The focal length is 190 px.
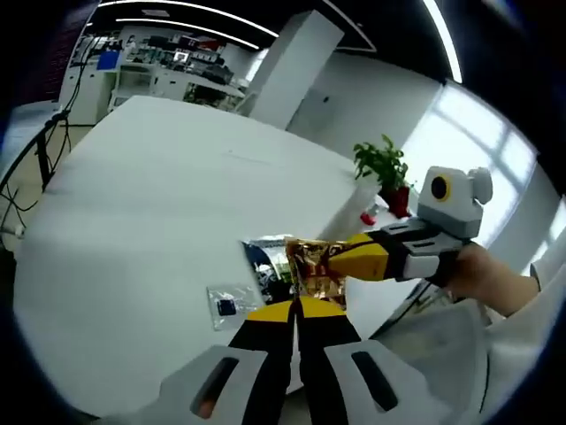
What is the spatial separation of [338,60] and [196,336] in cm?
433.8

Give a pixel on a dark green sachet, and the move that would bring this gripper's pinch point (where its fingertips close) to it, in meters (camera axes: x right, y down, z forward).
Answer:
[263, 262], offset (-0.036, 0.031, 0.172)

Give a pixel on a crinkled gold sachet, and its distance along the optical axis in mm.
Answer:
(314, 270), 143 mm

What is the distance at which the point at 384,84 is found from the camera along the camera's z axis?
86.76 inches

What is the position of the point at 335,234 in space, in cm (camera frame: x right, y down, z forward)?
(8.5, 3.8, 31.8)

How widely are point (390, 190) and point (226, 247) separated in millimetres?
1035

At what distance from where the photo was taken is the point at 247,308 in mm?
224

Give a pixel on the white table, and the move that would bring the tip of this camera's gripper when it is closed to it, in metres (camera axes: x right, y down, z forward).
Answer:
(149,204), offset (-0.234, -0.064, 0.137)

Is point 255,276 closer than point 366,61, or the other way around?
point 255,276

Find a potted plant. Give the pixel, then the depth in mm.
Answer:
[386, 165], 918 mm

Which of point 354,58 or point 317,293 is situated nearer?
point 317,293

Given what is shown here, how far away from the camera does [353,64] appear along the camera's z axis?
2567 millimetres

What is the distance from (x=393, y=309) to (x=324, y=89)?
3.798m

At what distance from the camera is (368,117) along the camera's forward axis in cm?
247.6

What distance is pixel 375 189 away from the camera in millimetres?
284

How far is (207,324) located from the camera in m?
0.181

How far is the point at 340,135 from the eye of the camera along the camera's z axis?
286.3 cm

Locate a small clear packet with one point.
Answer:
[226,305]

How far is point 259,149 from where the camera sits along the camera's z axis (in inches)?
27.46

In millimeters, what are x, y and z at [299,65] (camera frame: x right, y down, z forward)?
(192, -2271, 2265)

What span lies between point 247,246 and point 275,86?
289.7cm
